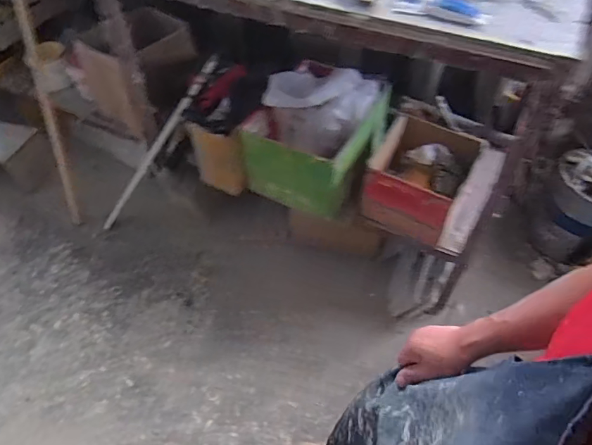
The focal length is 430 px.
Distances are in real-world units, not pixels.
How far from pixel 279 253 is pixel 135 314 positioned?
1.936ft

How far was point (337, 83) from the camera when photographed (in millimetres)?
1367

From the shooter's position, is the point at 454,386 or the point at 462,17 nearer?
the point at 454,386

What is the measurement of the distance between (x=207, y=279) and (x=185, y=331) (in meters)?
0.242

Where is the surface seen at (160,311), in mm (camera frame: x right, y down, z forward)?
(-499, 327, 1592)

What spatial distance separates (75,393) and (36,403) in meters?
0.113

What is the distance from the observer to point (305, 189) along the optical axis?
1.314 meters

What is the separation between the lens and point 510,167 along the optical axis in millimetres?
1597

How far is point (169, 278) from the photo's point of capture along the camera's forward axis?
5.546ft

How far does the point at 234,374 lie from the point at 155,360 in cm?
28.2

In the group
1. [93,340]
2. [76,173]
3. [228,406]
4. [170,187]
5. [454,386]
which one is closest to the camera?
[454,386]

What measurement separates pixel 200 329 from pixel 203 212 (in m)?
0.481

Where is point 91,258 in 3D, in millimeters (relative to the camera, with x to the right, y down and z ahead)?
(-818, 142, 1731)

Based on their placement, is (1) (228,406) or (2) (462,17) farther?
(1) (228,406)

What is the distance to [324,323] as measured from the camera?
1580 millimetres

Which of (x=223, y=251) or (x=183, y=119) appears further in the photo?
(x=223, y=251)

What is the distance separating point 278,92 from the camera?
50.80 inches

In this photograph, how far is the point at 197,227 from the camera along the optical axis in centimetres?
180.3

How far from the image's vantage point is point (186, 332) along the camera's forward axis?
1544mm

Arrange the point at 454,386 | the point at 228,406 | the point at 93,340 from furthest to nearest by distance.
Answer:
the point at 93,340 → the point at 228,406 → the point at 454,386

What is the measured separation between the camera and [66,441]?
132.7 cm

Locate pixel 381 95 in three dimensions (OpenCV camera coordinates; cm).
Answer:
(29.4, -43.6, 148.9)

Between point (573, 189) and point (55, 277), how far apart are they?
6.356 ft
